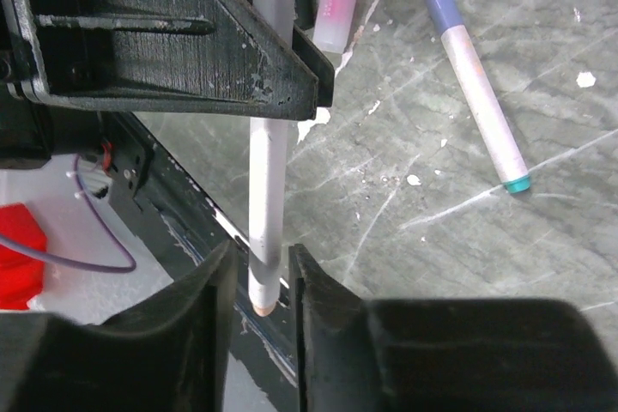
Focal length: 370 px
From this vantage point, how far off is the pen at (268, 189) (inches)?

5.1 in

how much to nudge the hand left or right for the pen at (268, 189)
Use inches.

right by 0.1 in

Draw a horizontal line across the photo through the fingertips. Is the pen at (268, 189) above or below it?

above

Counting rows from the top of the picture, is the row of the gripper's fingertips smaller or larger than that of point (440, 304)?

smaller

